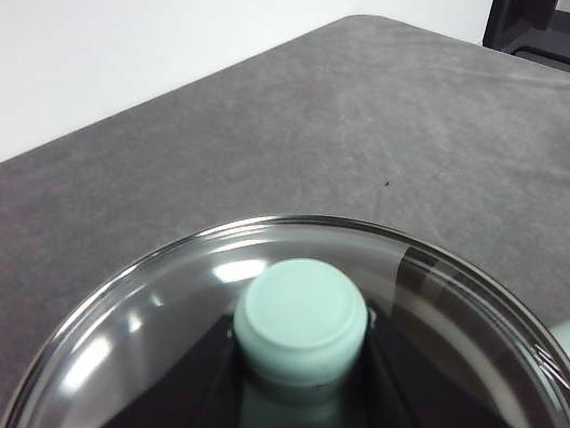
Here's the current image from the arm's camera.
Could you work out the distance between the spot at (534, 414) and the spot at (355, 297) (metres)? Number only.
0.076
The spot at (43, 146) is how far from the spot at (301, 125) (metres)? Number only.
0.258
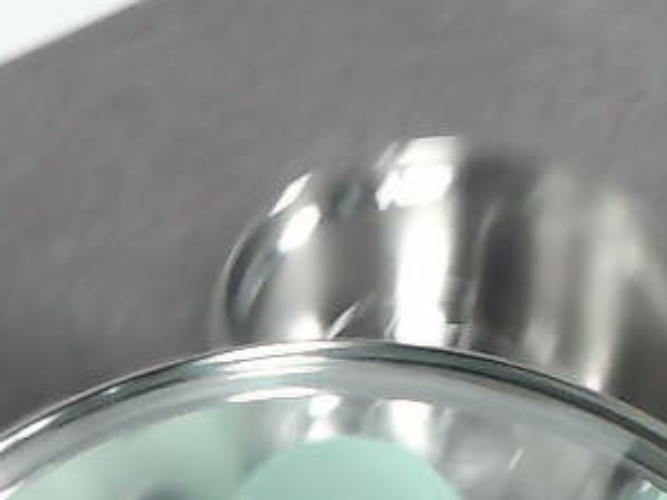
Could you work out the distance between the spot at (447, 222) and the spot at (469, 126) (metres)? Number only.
0.237
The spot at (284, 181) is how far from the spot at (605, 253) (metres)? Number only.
0.252
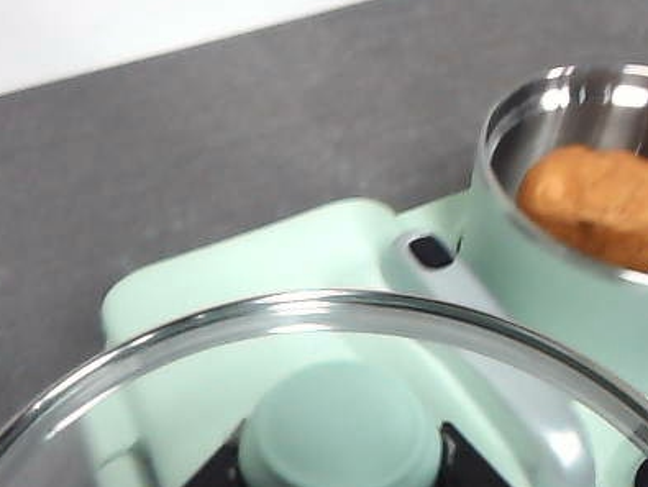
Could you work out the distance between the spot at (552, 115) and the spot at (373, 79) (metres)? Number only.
0.272
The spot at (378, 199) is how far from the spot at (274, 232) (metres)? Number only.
0.157
